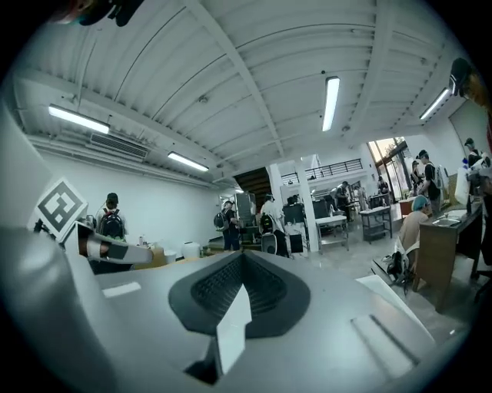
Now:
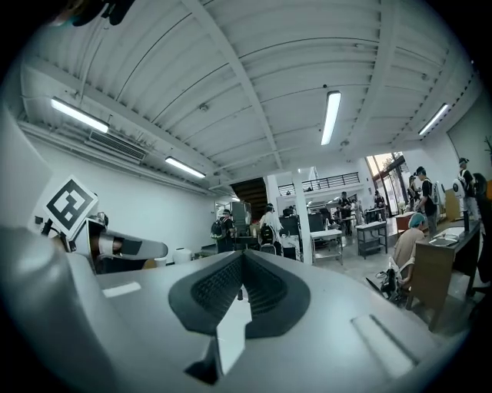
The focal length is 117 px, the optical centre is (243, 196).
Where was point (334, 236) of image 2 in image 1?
[339, 222]
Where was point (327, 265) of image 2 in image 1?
[333, 251]
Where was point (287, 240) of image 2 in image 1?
[293, 228]
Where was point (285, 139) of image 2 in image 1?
[286, 127]
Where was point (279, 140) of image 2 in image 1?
[280, 128]
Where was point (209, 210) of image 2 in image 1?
[214, 203]
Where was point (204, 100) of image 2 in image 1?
[204, 93]
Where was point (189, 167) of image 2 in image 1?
[192, 161]
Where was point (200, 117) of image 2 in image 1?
[200, 110]
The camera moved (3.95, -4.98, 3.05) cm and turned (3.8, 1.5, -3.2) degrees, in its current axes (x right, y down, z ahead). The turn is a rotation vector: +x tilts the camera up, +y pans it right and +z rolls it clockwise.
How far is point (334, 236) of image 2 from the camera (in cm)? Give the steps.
Same point in image 1: (339, 222)
Lens distortion: too large to triangulate
Estimated depth ≈ 224.9 cm
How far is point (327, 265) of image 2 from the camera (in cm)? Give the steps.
Same point in image 1: (333, 251)
Lens distortion: too large to triangulate
Estimated depth ≈ 219.2 cm
